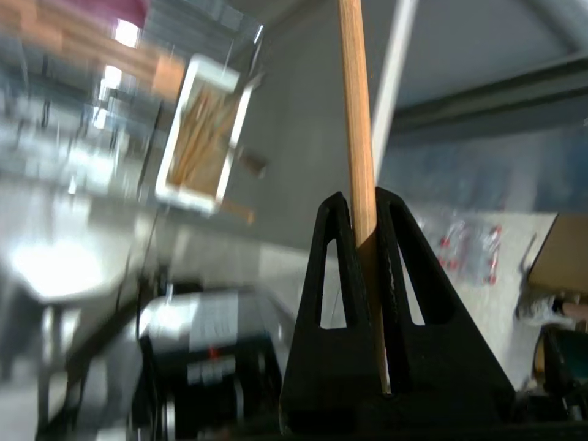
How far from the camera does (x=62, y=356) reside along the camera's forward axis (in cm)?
94.6

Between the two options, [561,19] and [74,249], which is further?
[74,249]

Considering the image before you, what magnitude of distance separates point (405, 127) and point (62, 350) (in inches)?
36.44

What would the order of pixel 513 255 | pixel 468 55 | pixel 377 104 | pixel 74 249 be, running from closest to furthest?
pixel 377 104
pixel 468 55
pixel 74 249
pixel 513 255

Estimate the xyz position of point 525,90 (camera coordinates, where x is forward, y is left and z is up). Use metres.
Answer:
(0.620, -0.384, 0.216)

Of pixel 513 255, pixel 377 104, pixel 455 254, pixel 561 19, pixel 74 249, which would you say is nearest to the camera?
pixel 377 104

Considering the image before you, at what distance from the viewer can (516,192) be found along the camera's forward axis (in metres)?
0.938

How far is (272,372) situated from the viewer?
0.938 metres

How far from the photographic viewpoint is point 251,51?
1.703ft

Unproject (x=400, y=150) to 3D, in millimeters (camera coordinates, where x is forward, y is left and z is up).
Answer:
(881, -242, 158)

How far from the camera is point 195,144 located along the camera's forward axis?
0.482 m

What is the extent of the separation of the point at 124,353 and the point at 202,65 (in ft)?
1.803

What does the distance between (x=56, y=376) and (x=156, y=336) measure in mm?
342

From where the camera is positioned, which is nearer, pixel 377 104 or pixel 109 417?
pixel 377 104

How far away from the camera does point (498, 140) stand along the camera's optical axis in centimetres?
68.3

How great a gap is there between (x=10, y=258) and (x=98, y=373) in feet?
1.084

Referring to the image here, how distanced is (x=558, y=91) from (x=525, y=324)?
1756 millimetres

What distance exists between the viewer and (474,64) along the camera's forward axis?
24.11 inches

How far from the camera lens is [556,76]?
578 millimetres

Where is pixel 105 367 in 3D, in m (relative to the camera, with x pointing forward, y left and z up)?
(0.756, 0.343, -0.269)

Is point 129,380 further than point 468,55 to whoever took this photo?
Yes

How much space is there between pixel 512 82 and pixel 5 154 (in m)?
0.862

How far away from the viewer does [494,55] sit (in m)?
0.579
